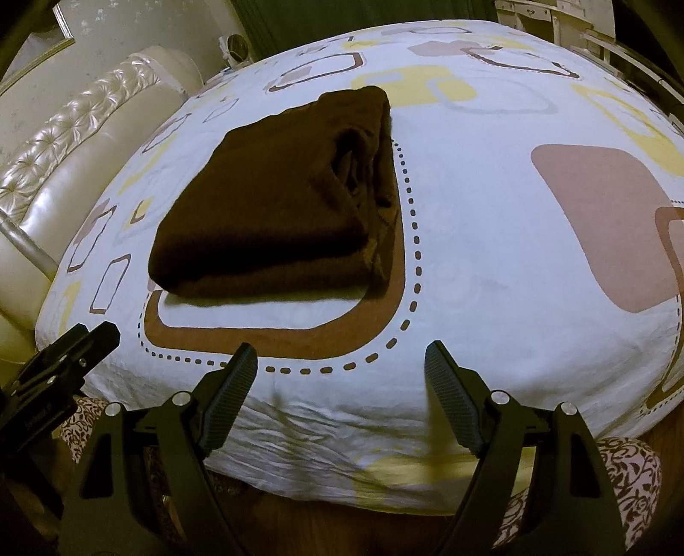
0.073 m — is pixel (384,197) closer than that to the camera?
no
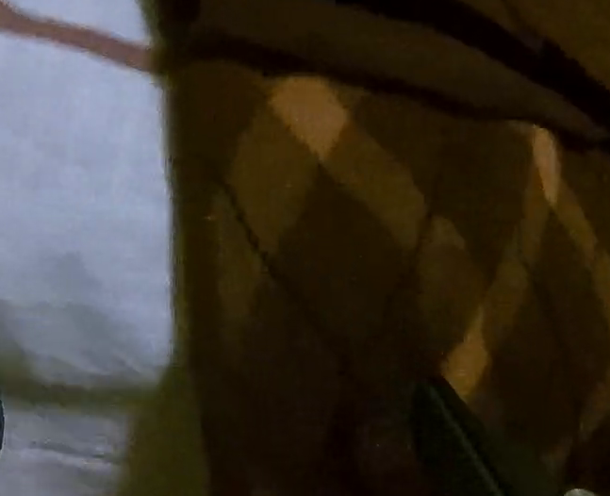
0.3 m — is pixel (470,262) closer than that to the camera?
yes
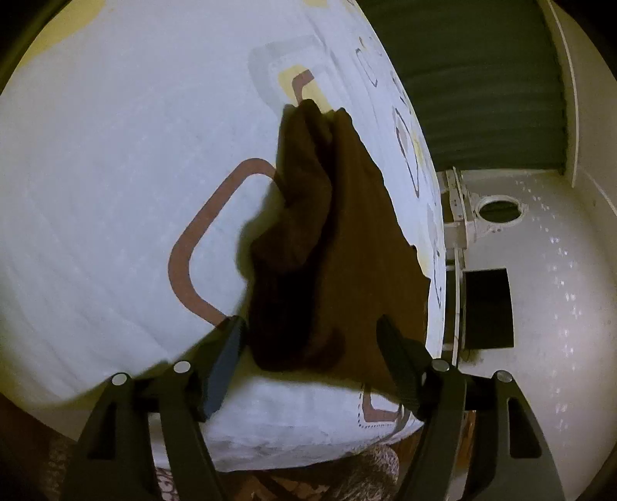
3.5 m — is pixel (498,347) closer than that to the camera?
yes
